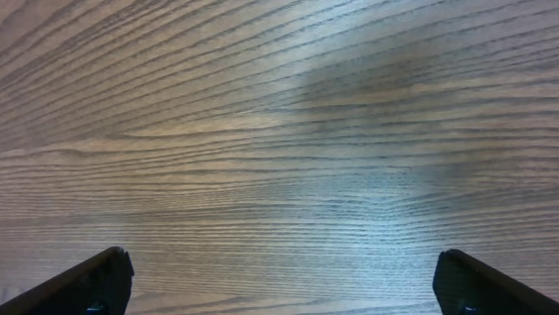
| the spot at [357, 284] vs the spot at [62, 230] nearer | The spot at [357, 284] |
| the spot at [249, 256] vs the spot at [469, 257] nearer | The spot at [469, 257] |
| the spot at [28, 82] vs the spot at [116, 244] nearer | The spot at [28, 82] |
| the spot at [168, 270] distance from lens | 31.2 cm |
